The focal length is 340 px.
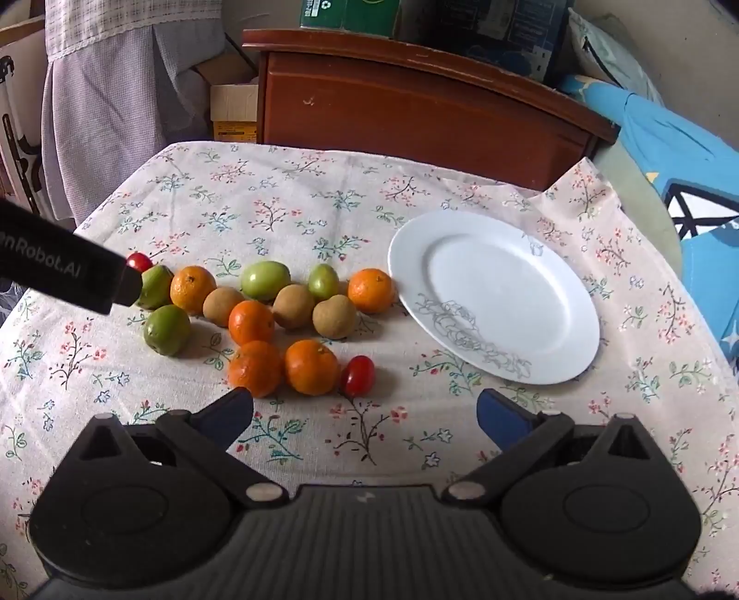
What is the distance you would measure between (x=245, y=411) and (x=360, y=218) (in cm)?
24.0

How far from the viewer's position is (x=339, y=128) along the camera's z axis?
1.287 feet

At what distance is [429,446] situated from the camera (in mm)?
171

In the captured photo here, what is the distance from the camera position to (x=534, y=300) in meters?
0.27

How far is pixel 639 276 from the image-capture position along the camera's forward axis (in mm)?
273

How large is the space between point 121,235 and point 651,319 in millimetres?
504

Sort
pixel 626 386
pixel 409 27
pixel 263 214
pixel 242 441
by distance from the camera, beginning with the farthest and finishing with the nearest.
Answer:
pixel 409 27 > pixel 263 214 > pixel 626 386 > pixel 242 441

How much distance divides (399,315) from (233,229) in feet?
0.53

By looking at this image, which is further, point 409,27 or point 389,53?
point 409,27

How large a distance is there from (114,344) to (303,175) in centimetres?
27.0

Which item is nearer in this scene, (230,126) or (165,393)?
(165,393)

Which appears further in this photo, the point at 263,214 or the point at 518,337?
the point at 263,214

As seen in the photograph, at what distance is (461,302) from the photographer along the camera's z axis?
252 millimetres

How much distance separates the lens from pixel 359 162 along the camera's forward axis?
1.284ft

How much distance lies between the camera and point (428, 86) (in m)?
0.34

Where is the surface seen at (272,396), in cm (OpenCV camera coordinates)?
(-5.0, 4.6, 17.6)

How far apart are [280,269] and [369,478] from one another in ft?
0.46

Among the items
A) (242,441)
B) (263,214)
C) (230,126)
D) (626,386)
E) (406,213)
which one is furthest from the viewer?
(230,126)

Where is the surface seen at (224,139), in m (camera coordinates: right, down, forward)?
(-0.253, -0.308, 0.529)

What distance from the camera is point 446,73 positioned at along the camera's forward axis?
31.6 cm

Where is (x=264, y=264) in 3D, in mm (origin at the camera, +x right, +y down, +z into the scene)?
(-66, -30, 220)

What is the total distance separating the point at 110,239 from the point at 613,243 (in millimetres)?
511

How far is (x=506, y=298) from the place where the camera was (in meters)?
0.27
